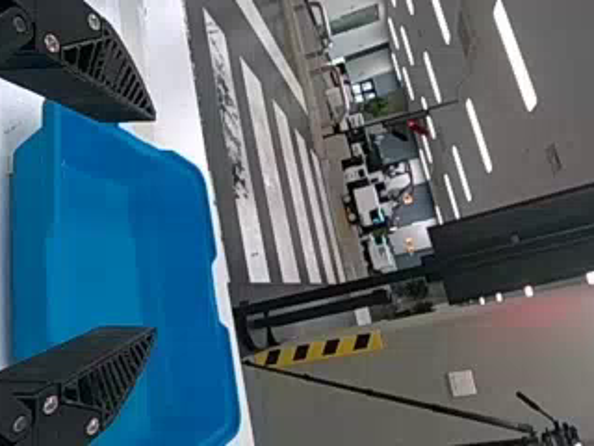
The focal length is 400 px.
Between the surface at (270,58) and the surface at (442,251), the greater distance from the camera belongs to the surface at (270,58).
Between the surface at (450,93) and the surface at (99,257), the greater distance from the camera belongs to the surface at (450,93).
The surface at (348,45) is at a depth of seven hundred twenty-one centimetres.
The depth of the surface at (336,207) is six hundred ninety-one centimetres.
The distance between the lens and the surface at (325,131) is seven hundred sixteen centimetres.
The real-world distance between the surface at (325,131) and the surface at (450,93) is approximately two hundred twelve centimetres.
